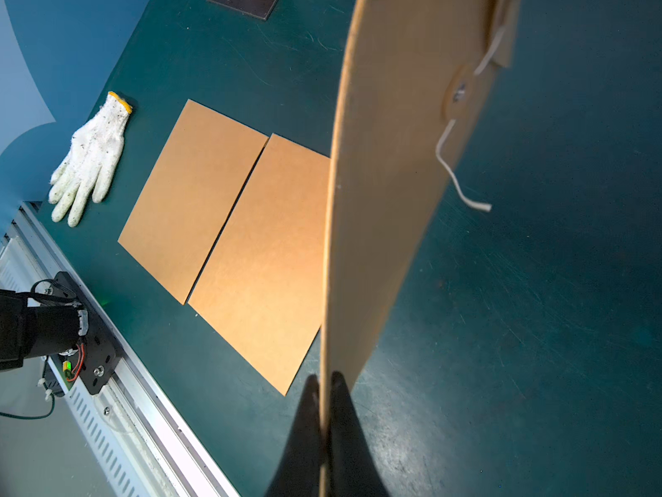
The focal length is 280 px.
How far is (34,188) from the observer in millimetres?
544

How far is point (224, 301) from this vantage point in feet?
1.15

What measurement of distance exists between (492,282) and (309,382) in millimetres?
227

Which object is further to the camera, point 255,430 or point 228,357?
point 228,357

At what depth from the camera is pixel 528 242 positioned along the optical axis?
0.837 feet

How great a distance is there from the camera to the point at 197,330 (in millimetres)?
358

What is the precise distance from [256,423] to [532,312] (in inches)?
11.40

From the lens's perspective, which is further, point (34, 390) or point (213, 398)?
point (34, 390)

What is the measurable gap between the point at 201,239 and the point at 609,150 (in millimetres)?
439

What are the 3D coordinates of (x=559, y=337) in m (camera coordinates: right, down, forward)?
(0.184, 0.066, 0.240)

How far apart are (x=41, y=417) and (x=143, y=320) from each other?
0.23m

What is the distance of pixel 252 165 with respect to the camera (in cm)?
36.5

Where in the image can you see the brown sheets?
[260,259]

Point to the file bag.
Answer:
[387, 172]

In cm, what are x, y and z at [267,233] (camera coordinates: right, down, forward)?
(-7.8, -1.8, 34.3)

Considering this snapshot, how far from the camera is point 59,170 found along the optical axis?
502 millimetres

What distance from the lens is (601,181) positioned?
24.4 centimetres

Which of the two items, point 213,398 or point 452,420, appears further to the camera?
point 213,398

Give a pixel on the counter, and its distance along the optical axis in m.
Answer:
[568, 345], 0.237 m

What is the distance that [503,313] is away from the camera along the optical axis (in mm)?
255
